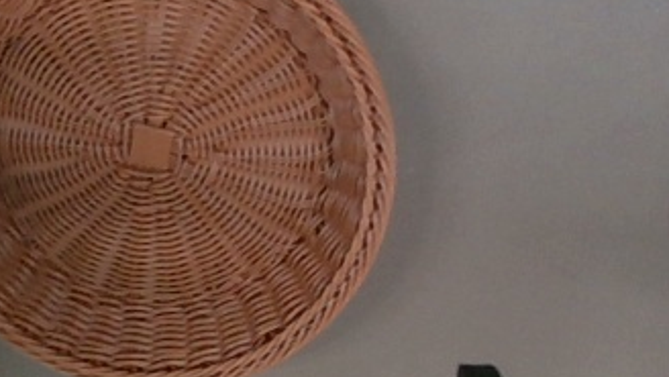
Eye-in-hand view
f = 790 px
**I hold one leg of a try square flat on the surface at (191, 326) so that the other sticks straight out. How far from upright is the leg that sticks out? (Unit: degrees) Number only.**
57

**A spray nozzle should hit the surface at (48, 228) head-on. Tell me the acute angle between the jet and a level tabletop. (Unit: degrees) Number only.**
87

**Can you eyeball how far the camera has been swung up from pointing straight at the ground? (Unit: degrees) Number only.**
18

